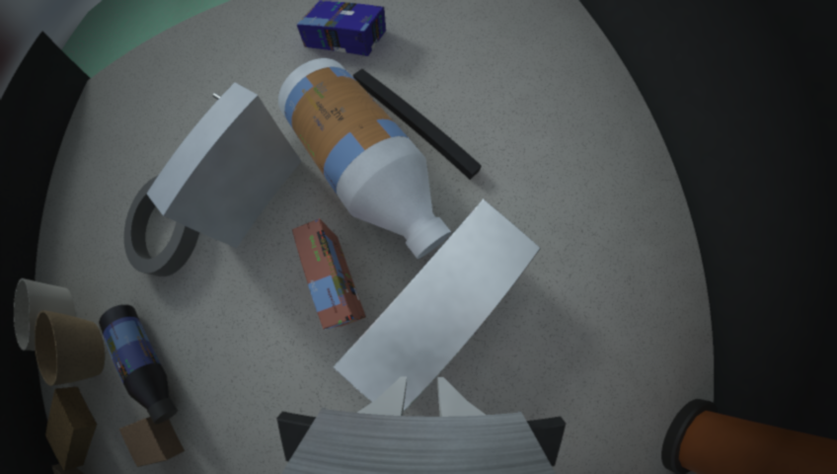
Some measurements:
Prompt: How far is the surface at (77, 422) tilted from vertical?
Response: About 1 deg.

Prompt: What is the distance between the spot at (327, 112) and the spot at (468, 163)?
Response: About 123 mm.

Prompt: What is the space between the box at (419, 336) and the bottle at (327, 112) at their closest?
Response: About 3 mm.

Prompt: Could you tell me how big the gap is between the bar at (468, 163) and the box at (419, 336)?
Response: About 41 mm.

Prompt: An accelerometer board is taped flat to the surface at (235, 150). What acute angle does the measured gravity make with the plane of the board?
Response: About 0 deg.

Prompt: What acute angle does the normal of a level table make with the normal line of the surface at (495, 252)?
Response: About 0 deg.

